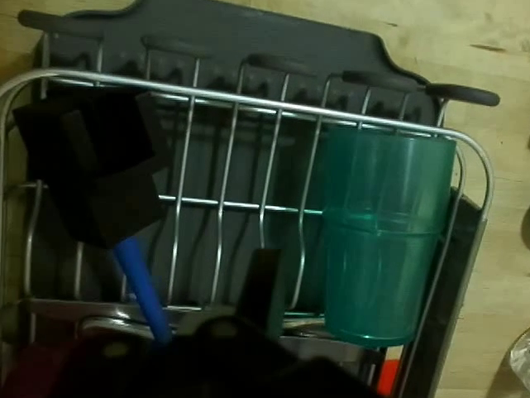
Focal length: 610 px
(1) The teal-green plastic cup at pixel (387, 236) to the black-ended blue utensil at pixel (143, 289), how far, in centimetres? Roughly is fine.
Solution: 16 centimetres
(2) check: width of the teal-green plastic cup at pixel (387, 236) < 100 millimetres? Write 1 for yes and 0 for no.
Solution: 1
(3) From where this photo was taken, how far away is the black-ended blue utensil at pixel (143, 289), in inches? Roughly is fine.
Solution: 15 inches
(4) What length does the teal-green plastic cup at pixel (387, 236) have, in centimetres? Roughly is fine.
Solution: 14 centimetres
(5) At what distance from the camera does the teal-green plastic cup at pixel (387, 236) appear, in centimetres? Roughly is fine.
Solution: 38 centimetres
